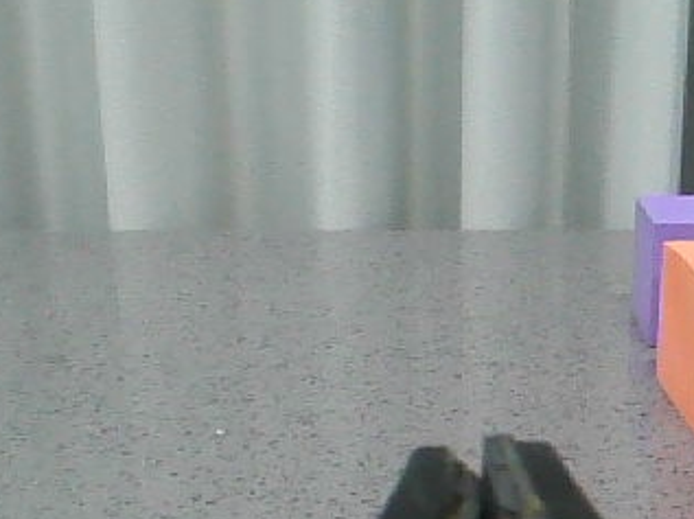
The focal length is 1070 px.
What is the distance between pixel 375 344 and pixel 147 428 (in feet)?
0.399

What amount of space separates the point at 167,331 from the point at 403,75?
27.7cm

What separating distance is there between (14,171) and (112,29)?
128mm

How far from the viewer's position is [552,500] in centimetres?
9.8

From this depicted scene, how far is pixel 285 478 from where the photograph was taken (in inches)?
14.76

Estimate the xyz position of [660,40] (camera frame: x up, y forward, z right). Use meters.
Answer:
(0.141, 0.675, 0.201)

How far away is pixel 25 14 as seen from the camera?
72.6 centimetres

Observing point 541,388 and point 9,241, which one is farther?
point 9,241

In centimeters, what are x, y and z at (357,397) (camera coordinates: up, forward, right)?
(-5.7, 44.3, 0.5)

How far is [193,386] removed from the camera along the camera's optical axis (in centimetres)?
46.0

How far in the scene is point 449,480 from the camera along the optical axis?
0.105 meters

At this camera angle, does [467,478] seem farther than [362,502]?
No

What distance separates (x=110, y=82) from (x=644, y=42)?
340mm

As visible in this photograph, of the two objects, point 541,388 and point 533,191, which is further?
point 533,191

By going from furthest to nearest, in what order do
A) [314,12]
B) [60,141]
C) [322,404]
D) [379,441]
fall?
[60,141]
[314,12]
[322,404]
[379,441]

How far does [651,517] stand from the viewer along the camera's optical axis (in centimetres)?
33.6

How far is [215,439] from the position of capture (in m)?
0.409

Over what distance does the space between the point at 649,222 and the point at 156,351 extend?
0.233 m

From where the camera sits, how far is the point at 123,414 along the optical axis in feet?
1.429

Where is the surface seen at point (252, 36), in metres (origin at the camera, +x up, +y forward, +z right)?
(0.147, 0.721, -0.061)

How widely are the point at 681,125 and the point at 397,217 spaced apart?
0.664 ft

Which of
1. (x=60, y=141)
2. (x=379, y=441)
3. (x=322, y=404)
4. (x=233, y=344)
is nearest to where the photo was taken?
(x=379, y=441)

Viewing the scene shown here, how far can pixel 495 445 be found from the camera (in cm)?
11.5
